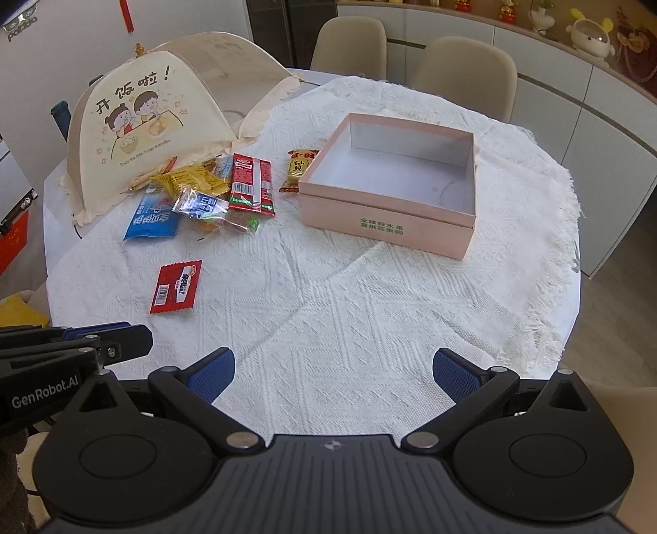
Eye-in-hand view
Check which of point column 444, row 172 and point column 281, row 330 is farther from the camera.
Options: point column 444, row 172 | point column 281, row 330
-> point column 444, row 172
the depth at point column 416, row 332?
Options: 11.4 in | 5.3 in | 24.6 in | 52.9 in
-> 11.4 in
How far does the camera sit from point column 392, row 339?
Options: 22.9 in | 16.1 in | 11.4 in | 8.0 in
-> 11.4 in
Please report the distance between the lens and point column 364, row 278.
Options: 22.5 in | 13.0 in | 7.5 in
-> 13.0 in
How much distance lies between point column 364, row 278 and point column 444, row 172, point to point?
Options: 13.1 in | 9.1 in
-> 9.1 in
Straight-line distance, point column 416, row 332 to point column 467, row 348?
Options: 2.1 in | 4.4 in
-> 2.1 in
Tell me the distance from the viewpoint to point column 467, row 348.
Options: 22.8 in | 10.8 in
-> 10.8 in
